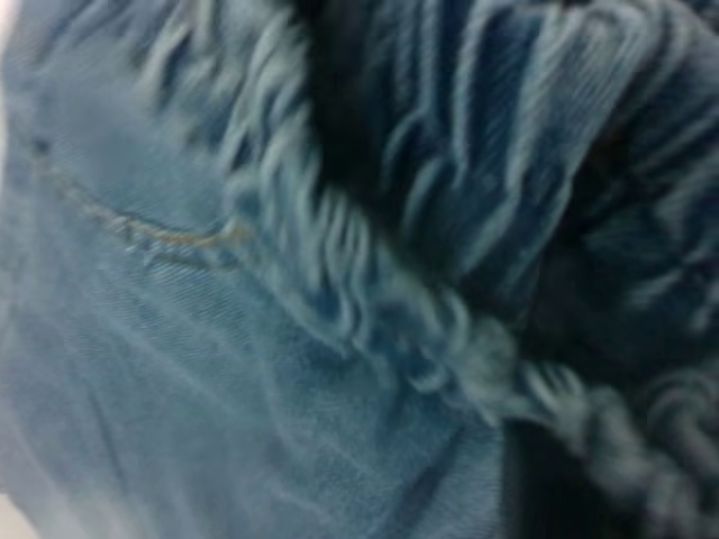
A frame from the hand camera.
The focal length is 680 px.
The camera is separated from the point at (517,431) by 11.3 cm.
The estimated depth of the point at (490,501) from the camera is 14.8 cm.
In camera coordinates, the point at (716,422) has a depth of 12.0 cm.
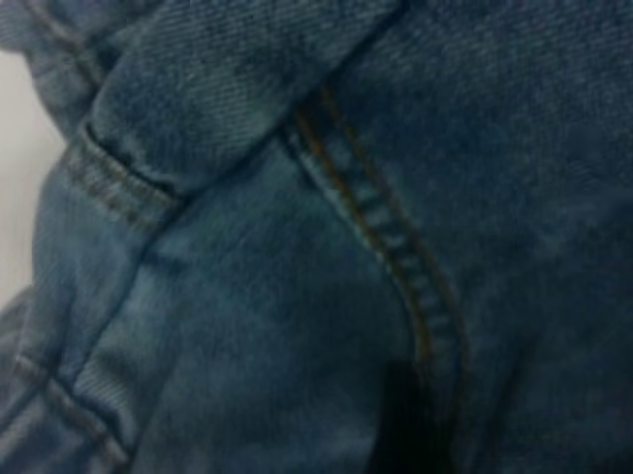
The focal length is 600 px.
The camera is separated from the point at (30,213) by 18.3 cm.
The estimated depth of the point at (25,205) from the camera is 18.2 cm.
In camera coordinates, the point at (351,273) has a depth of 14.8 cm.
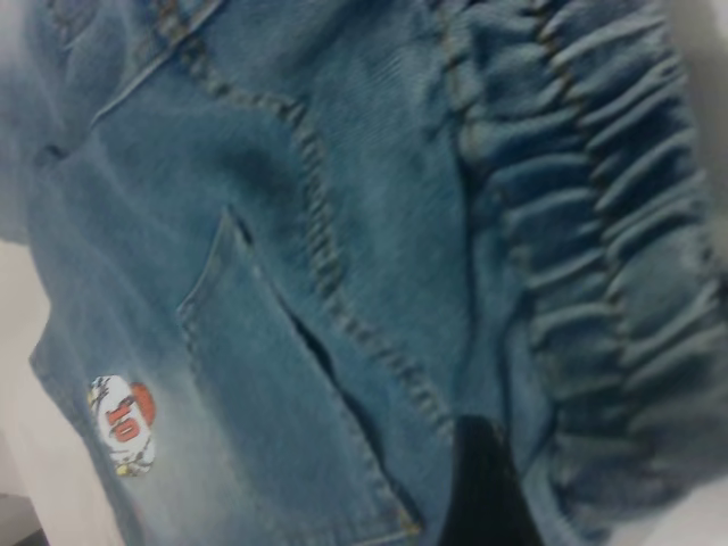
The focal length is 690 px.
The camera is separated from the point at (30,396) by 68.0 cm.
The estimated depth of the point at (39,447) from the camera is 72.2 cm.
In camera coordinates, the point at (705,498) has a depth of 11.1 cm.
